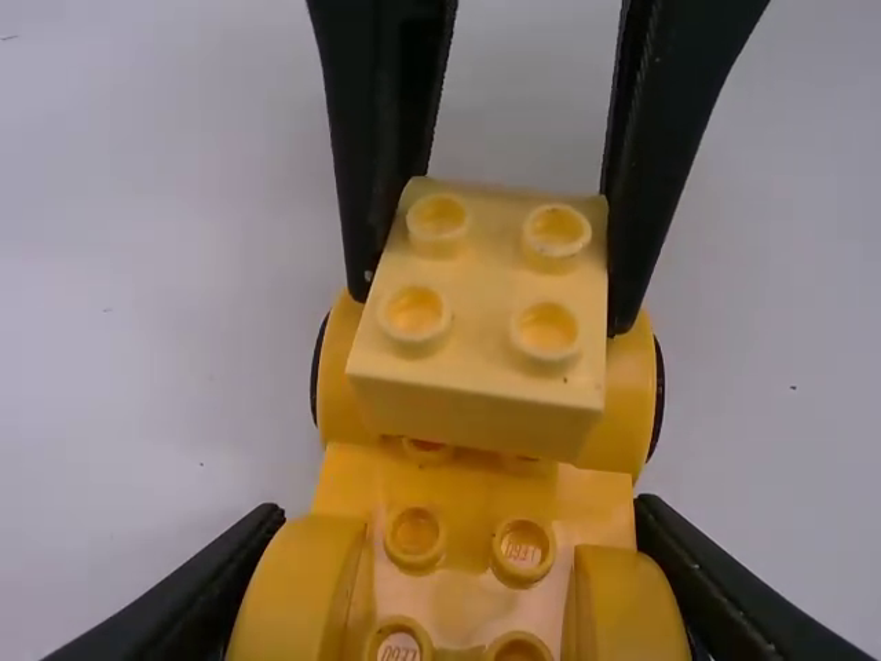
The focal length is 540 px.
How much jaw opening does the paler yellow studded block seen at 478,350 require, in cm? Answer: 3.3 centimeters
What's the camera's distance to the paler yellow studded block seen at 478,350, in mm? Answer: 71 millimeters
